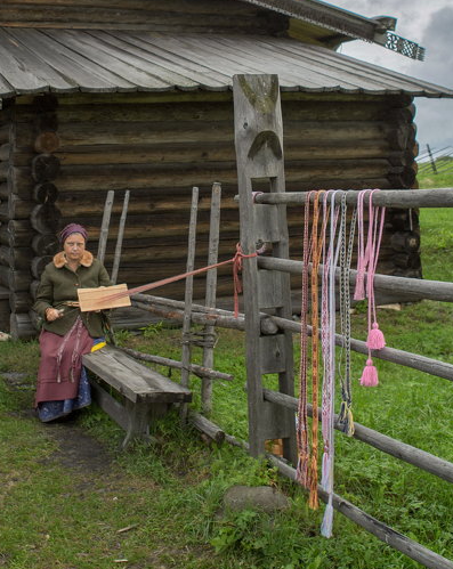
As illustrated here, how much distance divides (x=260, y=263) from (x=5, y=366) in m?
4.58

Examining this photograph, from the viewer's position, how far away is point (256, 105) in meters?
5.05

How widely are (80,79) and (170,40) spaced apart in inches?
131

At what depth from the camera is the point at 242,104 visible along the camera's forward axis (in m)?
5.05

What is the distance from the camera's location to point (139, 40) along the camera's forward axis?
12.4 metres

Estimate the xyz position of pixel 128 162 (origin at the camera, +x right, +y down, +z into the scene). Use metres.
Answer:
(-1.17, -1.45, 10.71)

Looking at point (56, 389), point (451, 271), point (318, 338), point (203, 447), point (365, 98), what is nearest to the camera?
point (318, 338)

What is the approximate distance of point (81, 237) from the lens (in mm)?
7030

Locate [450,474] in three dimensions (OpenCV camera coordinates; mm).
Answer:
(918, 782, 3804)

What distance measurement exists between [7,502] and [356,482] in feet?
6.62

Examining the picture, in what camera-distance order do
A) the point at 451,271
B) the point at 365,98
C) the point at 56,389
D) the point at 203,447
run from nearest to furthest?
the point at 203,447
the point at 56,389
the point at 365,98
the point at 451,271

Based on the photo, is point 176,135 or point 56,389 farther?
point 176,135

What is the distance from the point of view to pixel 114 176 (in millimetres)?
10609

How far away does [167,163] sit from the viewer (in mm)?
10946

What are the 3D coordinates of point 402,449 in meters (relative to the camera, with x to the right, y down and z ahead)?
(0.78, 0.73, 4.10)

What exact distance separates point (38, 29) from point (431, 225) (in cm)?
920

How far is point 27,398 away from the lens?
7.73 meters

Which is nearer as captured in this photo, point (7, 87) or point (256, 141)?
point (256, 141)

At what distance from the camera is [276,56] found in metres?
12.5

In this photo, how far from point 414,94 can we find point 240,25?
335 cm

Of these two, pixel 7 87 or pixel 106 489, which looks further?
pixel 7 87

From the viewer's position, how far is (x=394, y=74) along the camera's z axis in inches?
511

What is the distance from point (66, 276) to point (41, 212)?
10.4ft
